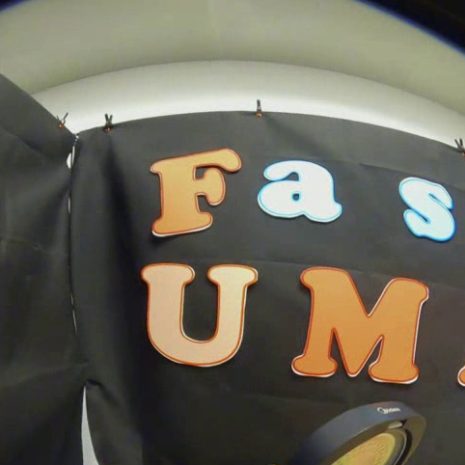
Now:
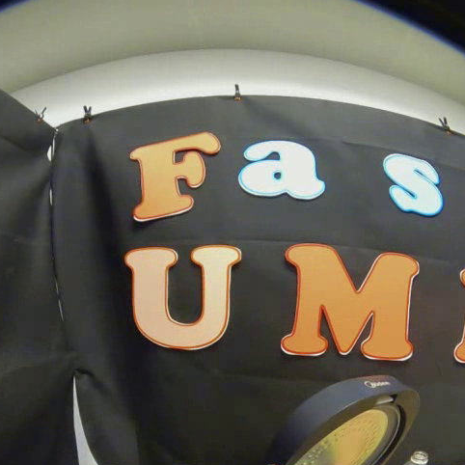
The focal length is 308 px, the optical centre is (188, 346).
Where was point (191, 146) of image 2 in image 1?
[212, 162]
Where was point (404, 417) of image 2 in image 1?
[410, 440]
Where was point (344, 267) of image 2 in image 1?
[357, 291]
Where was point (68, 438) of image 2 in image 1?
[76, 448]
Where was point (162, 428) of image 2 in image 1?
[170, 442]
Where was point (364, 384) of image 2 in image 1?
[376, 410]
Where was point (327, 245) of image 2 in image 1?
[341, 269]
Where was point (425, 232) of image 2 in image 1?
[436, 258]
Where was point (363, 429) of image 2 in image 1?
[371, 451]
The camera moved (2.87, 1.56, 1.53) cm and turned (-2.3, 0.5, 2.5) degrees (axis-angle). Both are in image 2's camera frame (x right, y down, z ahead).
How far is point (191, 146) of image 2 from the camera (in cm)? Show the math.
Same point in image 1: (212, 162)
Lens distortion: too large to triangulate
Estimated depth ≈ 74.5 cm
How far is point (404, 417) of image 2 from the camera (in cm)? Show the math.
Same point in image 1: (410, 440)
Lens distortion: too large to triangulate
Estimated depth ≈ 32.3 cm
